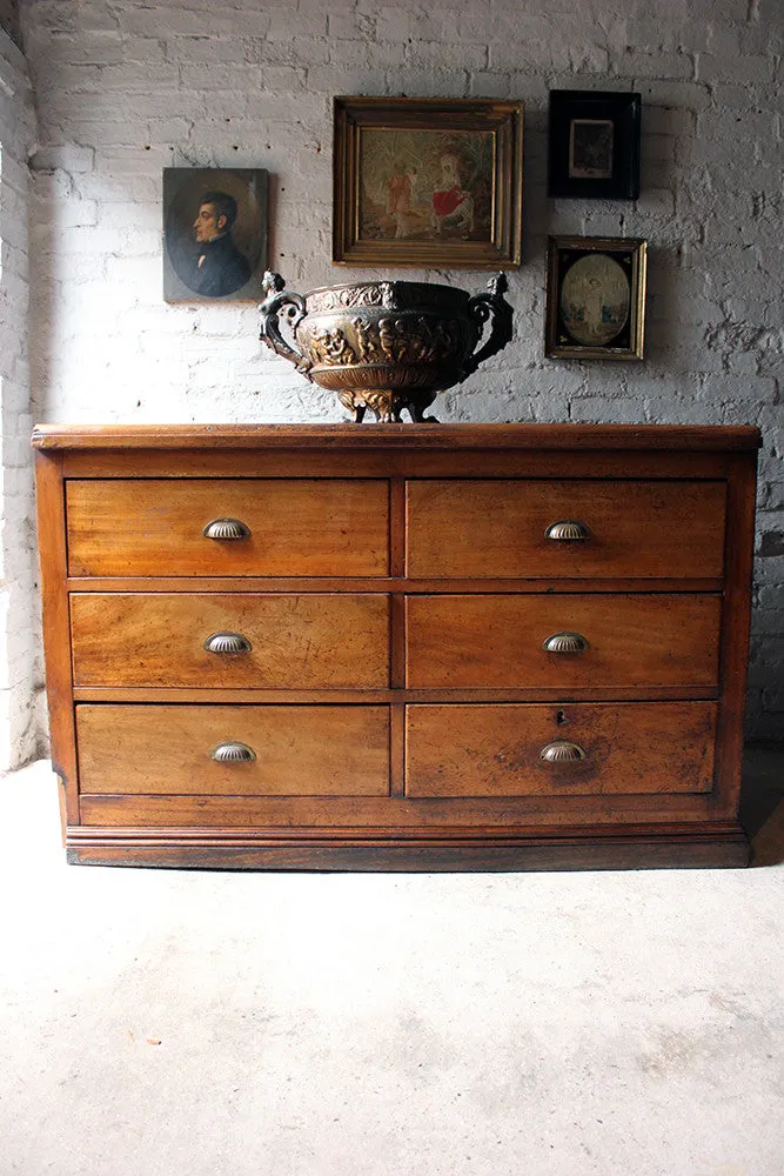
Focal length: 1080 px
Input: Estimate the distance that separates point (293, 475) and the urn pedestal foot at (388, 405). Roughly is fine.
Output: approximately 0.3 m
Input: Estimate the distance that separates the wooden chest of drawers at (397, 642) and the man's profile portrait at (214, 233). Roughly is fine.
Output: approximately 1.3 m
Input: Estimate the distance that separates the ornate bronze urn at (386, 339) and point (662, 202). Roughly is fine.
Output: approximately 1.0 m
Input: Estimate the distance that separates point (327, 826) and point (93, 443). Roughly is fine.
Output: approximately 0.9 m
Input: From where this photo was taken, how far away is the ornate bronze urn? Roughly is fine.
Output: approximately 2.2 m
